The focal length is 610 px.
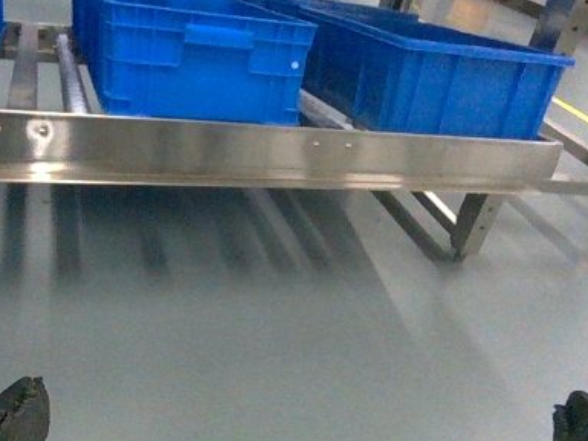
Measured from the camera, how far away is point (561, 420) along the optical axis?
10.0 centimetres

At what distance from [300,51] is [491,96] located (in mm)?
361

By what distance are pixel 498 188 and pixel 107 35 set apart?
74.1 centimetres

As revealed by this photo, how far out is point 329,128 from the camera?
0.993m

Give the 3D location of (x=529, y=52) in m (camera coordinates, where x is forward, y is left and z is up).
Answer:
(1.139, -0.418, 0.299)

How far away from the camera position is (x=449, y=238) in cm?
151.3

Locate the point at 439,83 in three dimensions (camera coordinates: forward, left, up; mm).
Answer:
(1065, -244, 231)

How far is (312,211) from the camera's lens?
4.904ft

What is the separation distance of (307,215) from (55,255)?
0.594 m

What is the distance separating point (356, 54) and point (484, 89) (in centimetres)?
24.5

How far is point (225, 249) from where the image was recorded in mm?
1272

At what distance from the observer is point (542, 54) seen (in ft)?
3.677

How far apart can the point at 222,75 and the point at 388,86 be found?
29.7 centimetres

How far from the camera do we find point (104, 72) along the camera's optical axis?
3.035 feet

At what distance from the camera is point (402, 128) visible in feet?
3.560

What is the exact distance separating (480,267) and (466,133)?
41.2 centimetres

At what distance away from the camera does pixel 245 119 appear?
1013mm

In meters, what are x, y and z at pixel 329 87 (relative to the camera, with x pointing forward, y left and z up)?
(1.292, -0.071, 0.275)
